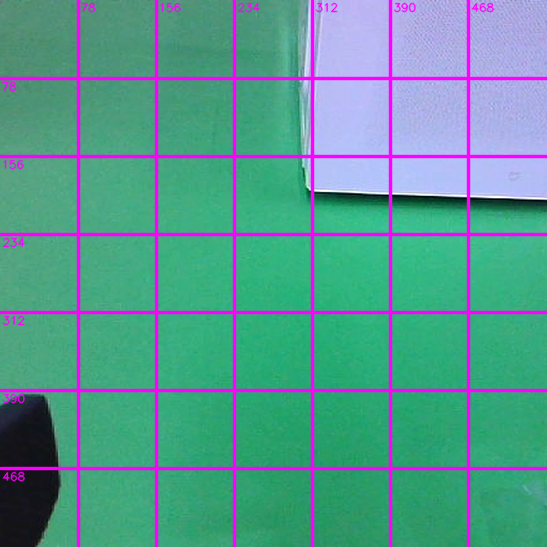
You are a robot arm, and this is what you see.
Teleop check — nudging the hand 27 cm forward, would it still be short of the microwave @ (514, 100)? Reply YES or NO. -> YES.
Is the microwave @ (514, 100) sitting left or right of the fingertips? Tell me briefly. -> Going by the photo, right.
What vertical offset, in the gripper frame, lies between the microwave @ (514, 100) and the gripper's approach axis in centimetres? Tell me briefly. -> Nudge it 3 cm up.
